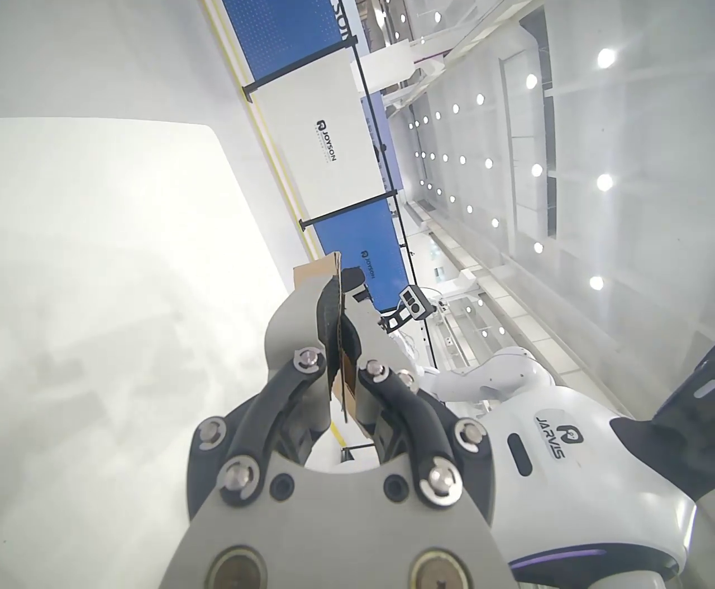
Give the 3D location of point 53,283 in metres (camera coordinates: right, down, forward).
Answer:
(-0.283, -0.017, 0.243)

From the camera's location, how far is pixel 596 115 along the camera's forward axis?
331.5 centimetres

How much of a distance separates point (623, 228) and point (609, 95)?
5.846 ft

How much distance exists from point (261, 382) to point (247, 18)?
11.145 ft

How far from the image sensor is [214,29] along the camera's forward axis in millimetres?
2240

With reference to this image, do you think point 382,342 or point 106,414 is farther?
point 106,414

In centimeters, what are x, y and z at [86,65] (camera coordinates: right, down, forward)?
(-103.9, -95.8, 95.0)

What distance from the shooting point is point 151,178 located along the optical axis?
1.313 ft

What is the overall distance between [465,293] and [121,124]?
7.125m

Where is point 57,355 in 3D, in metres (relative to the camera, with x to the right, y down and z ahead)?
(-0.267, 0.052, 0.232)

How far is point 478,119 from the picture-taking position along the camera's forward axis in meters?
5.438

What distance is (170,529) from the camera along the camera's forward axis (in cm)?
29.1

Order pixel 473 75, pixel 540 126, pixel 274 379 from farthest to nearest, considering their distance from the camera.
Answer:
pixel 473 75, pixel 540 126, pixel 274 379

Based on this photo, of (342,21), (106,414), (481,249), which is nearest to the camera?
(106,414)

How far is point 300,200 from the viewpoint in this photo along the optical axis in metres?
3.160

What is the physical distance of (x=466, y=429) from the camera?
0.072 meters

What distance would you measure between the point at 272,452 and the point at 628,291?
5.541m

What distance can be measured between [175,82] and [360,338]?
2188 mm

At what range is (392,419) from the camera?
0.079 metres

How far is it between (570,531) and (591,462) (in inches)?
3.72

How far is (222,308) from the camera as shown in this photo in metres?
0.502

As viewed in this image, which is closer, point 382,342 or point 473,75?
point 382,342

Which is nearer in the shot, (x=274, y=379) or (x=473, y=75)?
(x=274, y=379)
